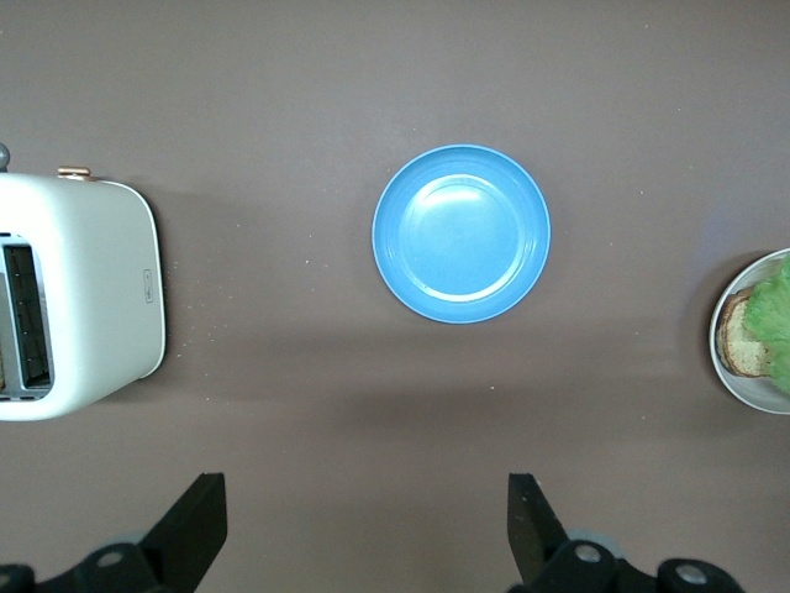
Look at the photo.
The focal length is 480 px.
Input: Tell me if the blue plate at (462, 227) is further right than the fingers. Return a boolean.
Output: true
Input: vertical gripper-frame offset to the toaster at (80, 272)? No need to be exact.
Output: 7 centimeters up
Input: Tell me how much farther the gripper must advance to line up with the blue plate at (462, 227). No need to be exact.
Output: 39 centimeters
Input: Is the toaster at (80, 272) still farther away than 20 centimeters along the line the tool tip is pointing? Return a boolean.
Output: true
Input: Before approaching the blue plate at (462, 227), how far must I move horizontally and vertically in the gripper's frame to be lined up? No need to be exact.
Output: 8 centimeters right, 11 centimeters up
